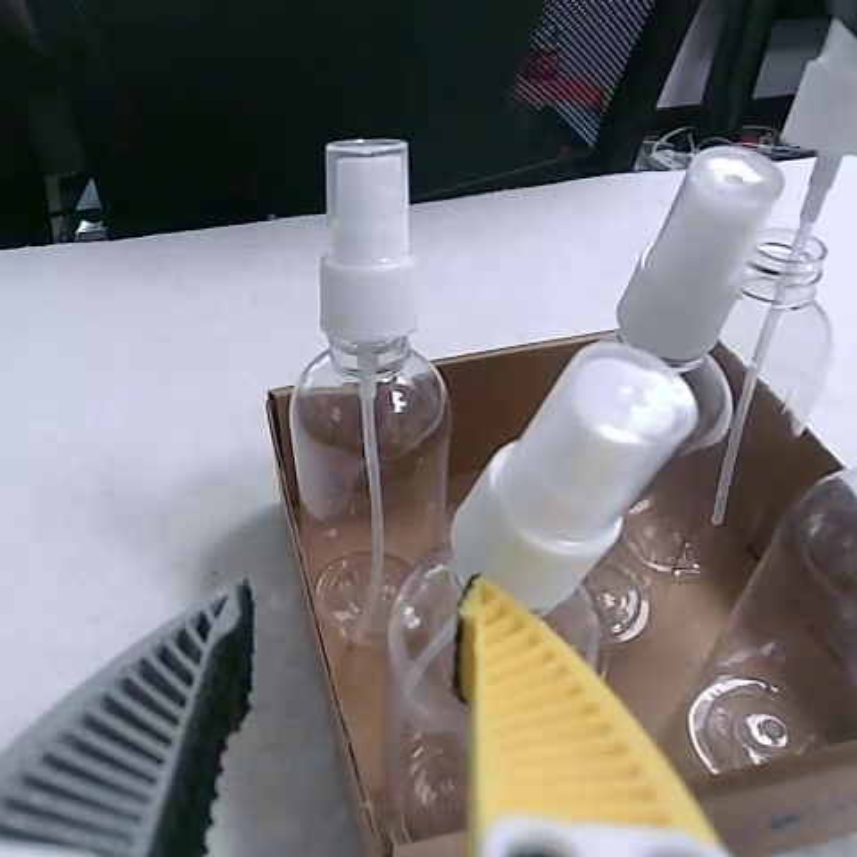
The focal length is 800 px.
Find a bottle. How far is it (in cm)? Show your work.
Position in the image: (372, 400)
Edges: (295, 391), (445, 391)
Span in pixels = 445 - 295 = 150 px
Actual span ≈ 4.0 cm
Distance from the camera = focal length * actual span / span in pixels = 800 * 4.0 / 150 = 21.3 cm
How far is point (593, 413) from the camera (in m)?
0.12
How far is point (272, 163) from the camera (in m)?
0.63
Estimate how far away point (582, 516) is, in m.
0.12
